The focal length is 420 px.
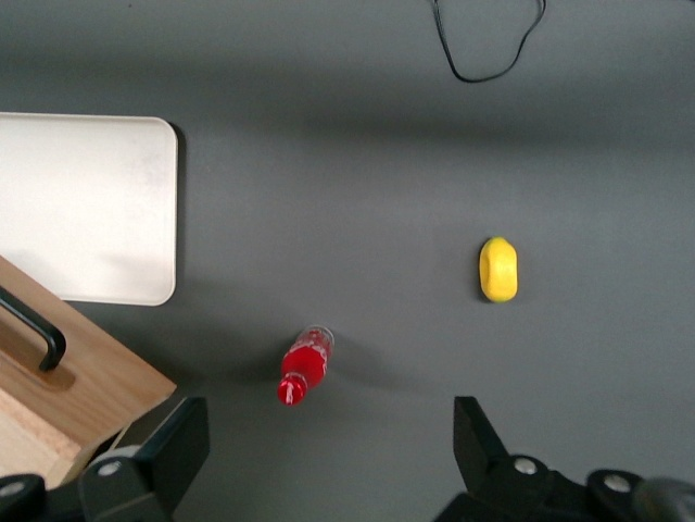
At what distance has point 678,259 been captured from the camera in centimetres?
57.6

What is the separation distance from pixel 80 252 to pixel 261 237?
275mm

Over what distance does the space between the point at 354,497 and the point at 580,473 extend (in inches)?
13.16

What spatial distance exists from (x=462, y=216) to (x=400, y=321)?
172 mm

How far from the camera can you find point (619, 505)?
0.278ft

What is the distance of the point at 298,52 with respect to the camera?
1.905ft

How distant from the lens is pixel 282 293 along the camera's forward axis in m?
0.61

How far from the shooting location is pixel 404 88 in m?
0.58

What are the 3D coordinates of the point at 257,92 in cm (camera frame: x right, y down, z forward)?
(-13.3, -23.7, 58.8)

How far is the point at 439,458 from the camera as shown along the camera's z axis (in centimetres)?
61.5

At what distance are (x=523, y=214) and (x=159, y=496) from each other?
568 mm

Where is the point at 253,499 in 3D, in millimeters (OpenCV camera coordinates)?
(-152, 365, 637)

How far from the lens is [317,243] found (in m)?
0.60

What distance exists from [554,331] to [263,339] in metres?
0.42

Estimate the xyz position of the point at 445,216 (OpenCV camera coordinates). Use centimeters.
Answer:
(13.1, -6.2, 58.8)

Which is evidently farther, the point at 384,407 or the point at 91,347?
the point at 384,407

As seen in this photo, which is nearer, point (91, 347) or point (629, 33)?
point (91, 347)

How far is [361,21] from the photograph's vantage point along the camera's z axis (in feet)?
1.88

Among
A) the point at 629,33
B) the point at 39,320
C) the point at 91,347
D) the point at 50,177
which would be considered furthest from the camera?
the point at 50,177

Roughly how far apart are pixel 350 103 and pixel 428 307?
306mm

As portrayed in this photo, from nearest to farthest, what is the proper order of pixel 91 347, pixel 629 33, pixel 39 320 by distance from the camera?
1. pixel 39 320
2. pixel 91 347
3. pixel 629 33

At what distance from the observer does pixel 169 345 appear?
62.4 centimetres
